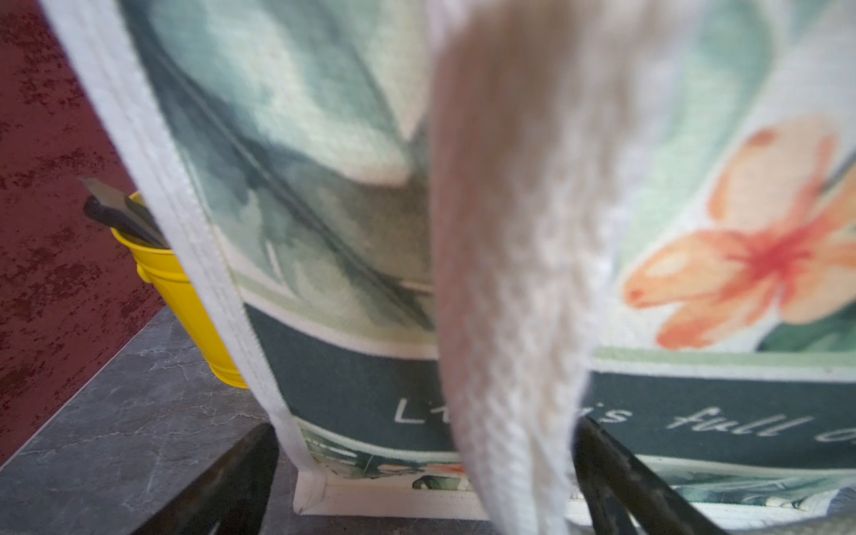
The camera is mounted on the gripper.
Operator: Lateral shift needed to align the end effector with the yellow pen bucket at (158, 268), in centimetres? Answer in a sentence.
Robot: It's 13.0 cm left.
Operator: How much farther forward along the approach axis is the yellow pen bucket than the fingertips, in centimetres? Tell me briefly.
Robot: 6.8 cm ahead.
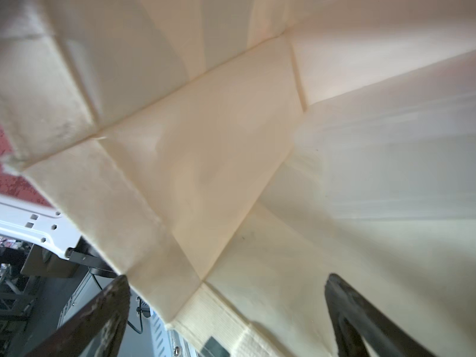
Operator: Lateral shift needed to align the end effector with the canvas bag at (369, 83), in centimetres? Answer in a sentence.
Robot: It's 16.5 cm right.
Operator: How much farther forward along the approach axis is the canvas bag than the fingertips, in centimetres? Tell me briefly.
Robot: 18.9 cm ahead.
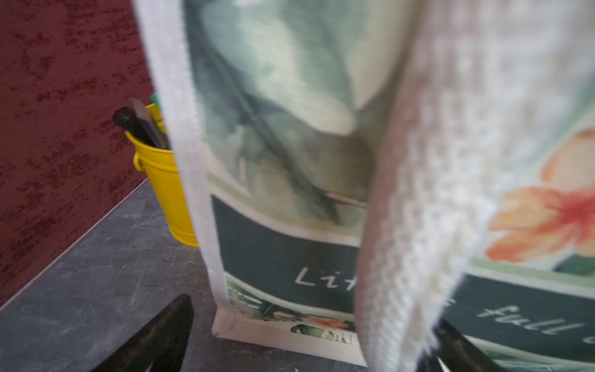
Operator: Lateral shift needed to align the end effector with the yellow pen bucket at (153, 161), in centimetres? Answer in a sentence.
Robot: It's 10.8 cm left.
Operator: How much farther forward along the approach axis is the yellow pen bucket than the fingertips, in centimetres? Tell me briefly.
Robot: 8.8 cm ahead.
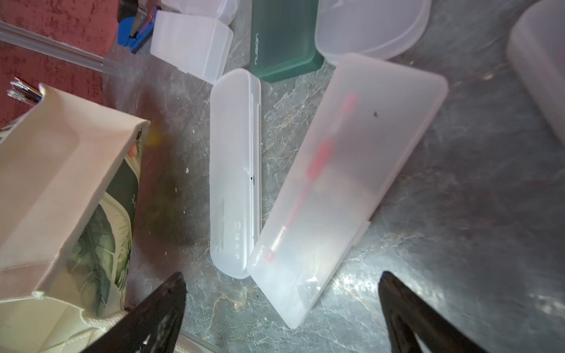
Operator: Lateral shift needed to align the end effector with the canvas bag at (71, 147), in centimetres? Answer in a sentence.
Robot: It's 26.9 cm left.
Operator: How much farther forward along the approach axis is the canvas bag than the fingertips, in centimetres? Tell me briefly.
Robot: 17.5 cm ahead.
